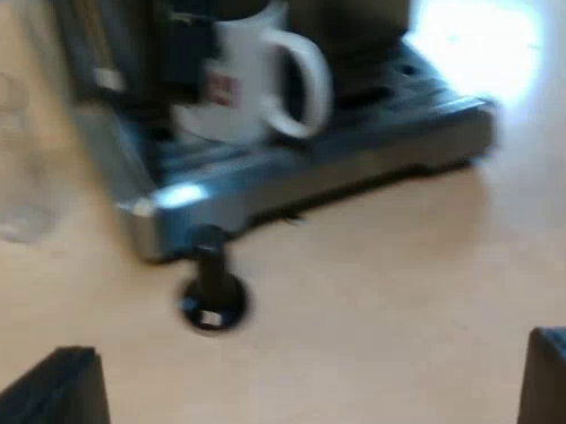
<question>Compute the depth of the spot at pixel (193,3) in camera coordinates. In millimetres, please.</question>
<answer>355 mm</answer>
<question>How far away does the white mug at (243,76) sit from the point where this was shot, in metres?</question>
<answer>0.463 m</answer>
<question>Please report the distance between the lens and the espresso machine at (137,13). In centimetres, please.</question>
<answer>48.2 cm</answer>
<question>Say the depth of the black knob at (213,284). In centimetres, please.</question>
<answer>43.0 cm</answer>
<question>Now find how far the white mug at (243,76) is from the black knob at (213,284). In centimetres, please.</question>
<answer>14.2 cm</answer>
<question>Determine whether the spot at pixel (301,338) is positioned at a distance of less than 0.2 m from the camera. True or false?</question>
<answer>False</answer>
